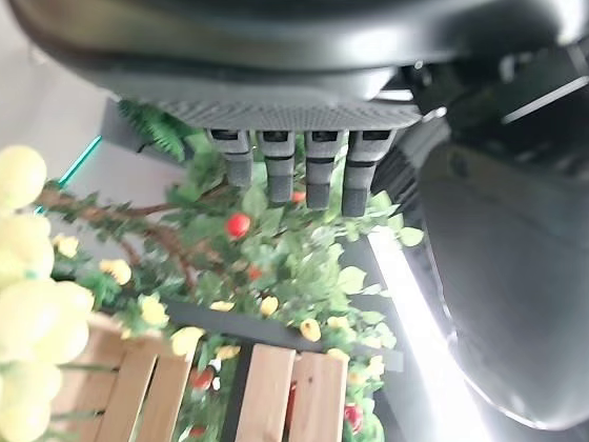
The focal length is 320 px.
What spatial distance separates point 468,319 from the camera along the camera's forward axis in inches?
3.47

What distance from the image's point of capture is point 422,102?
64mm

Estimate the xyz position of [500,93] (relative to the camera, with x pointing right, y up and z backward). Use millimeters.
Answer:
(35, 22, -55)

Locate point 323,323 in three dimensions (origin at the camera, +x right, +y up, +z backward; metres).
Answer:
(0.049, -0.173, -0.536)

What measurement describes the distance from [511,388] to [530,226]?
0.052m

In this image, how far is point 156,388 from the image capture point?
0.553 metres

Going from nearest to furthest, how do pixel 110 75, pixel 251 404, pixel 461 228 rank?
pixel 110 75
pixel 461 228
pixel 251 404

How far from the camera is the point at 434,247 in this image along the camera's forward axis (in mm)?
89

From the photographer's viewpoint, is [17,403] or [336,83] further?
[17,403]

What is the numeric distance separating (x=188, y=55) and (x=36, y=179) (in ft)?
0.505

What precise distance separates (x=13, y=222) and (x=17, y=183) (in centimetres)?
2.2

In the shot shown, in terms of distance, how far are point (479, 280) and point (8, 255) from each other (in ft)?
0.564

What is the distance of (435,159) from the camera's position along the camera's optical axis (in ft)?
0.247

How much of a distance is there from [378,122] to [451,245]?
0.036 m

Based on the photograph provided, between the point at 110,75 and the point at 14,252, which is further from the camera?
the point at 14,252

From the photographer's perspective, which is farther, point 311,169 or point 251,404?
point 251,404

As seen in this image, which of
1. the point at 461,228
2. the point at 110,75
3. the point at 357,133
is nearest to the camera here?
the point at 110,75

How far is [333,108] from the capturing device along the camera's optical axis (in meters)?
0.069

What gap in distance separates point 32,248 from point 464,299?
165 mm

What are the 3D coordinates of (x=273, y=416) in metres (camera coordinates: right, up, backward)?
(-0.028, -0.260, -0.420)

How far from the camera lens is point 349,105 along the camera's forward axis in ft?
0.218

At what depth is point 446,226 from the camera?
0.262 ft

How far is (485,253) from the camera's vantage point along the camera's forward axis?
0.071 m
